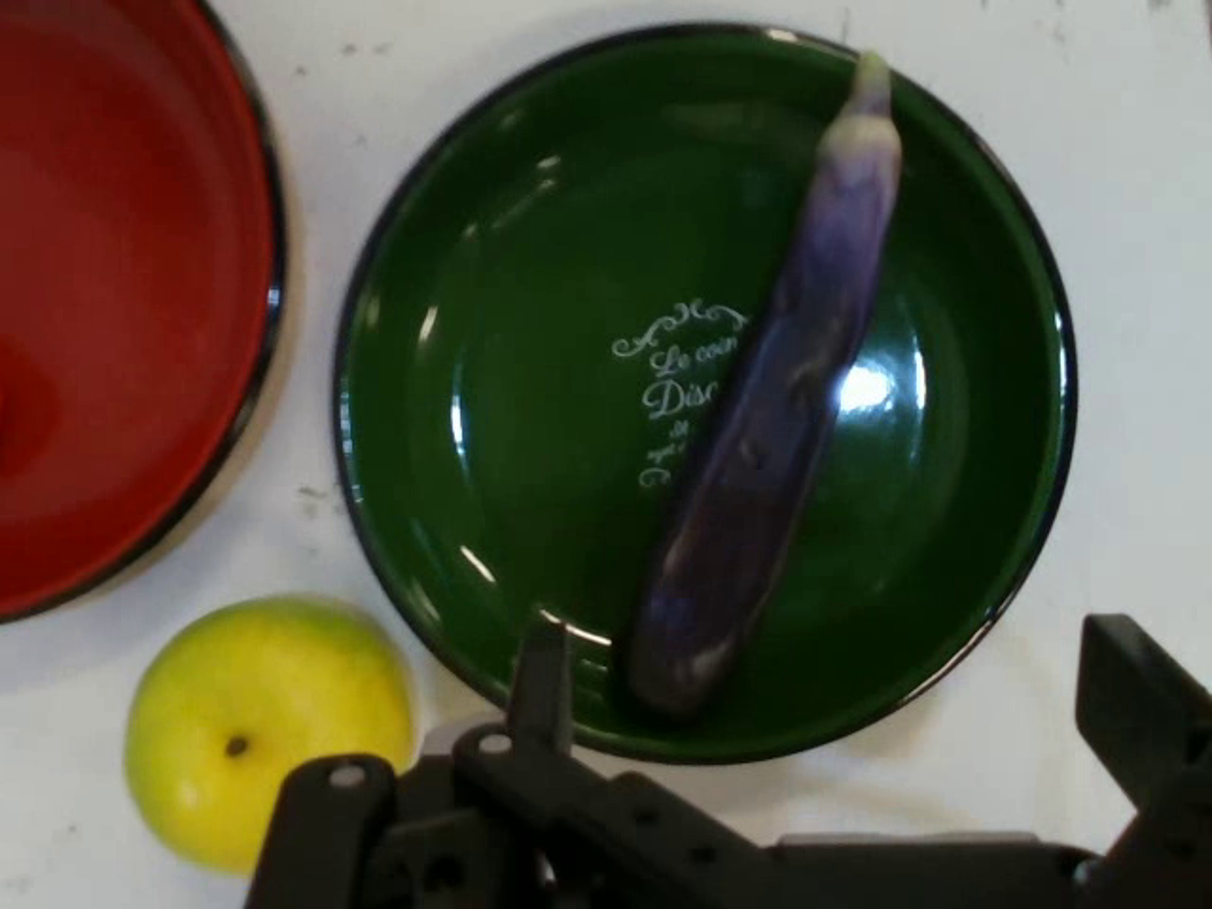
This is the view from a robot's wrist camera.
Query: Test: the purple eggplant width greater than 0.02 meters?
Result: yes
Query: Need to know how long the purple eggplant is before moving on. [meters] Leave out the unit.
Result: 0.197
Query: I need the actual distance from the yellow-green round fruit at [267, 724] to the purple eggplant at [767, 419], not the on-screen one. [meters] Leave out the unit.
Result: 0.168
